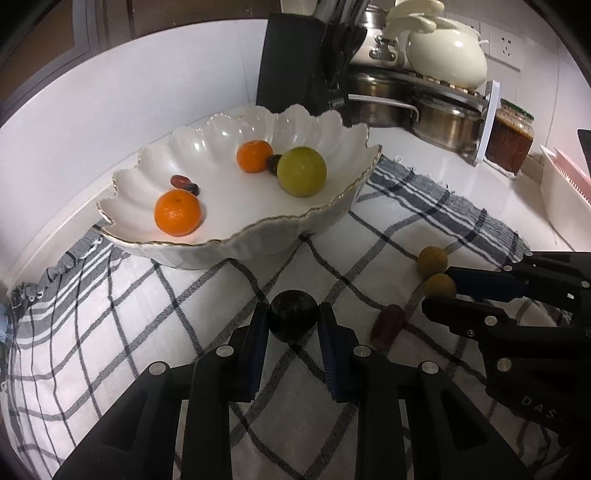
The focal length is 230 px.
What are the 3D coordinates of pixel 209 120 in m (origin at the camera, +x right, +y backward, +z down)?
(-0.123, -0.281, -0.195)

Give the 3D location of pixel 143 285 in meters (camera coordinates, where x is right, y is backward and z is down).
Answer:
(-0.138, -0.175, 0.032)

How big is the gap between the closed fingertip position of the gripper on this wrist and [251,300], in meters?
0.042

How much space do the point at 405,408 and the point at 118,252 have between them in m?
0.301

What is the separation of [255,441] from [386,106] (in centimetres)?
50.9

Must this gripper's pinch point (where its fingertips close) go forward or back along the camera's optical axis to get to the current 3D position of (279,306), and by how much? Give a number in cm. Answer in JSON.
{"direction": "back", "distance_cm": 2.1}

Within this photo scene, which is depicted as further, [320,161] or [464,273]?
[320,161]

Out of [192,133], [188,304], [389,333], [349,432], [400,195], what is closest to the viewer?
[349,432]

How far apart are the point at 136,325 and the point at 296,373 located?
0.443 feet

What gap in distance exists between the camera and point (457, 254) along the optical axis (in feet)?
0.557

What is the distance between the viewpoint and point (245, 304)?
15.9 cm

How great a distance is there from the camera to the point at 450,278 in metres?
0.118

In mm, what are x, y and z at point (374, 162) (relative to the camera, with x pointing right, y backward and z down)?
(62, -155, -67)

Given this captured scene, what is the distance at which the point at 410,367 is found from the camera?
0.068 m

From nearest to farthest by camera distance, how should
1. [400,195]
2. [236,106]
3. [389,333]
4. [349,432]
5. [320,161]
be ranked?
[349,432]
[389,333]
[320,161]
[400,195]
[236,106]

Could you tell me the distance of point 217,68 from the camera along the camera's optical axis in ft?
0.921

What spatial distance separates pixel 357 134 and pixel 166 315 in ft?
0.810

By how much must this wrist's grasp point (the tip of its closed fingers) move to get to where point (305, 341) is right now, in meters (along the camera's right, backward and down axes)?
(0.008, -0.007, 0.023)

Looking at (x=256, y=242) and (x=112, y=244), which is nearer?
(x=256, y=242)

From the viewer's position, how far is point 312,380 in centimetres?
12.0

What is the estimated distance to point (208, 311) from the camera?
0.513 ft

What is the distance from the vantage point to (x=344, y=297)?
0.156m

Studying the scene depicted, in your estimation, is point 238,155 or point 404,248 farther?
point 238,155

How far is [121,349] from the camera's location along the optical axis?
13.3 cm

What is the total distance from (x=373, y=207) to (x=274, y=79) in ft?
0.823

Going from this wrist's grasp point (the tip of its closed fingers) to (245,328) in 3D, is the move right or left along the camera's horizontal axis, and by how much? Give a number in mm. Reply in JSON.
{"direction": "left", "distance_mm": 21}

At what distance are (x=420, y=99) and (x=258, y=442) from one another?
500 mm
